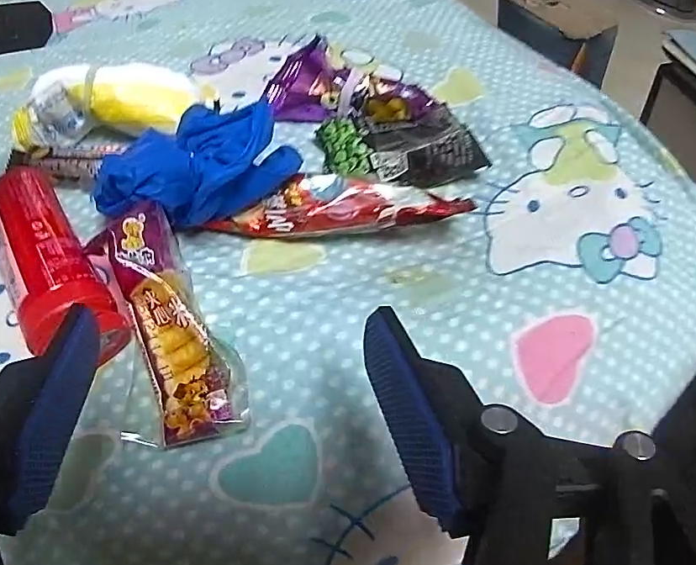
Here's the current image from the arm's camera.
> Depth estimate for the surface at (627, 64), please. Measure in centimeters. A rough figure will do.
140
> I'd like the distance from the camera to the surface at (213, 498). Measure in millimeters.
139
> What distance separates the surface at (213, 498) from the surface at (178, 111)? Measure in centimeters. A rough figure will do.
17
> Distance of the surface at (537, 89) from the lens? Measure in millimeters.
269
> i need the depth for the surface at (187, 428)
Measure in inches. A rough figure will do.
6
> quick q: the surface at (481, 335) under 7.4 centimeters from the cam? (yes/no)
No.
